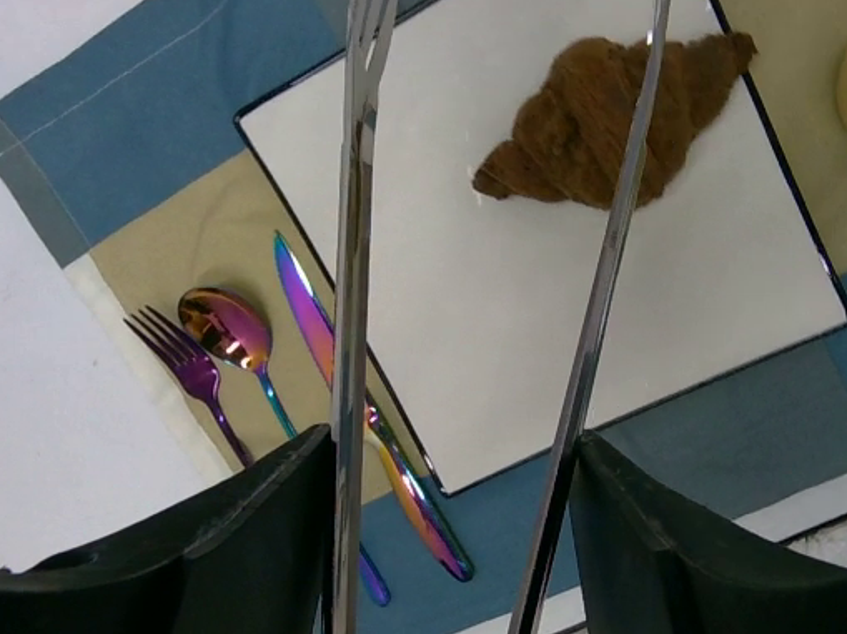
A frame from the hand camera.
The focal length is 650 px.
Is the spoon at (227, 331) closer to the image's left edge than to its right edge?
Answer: yes
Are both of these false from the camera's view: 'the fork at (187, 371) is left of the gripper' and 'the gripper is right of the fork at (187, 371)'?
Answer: no
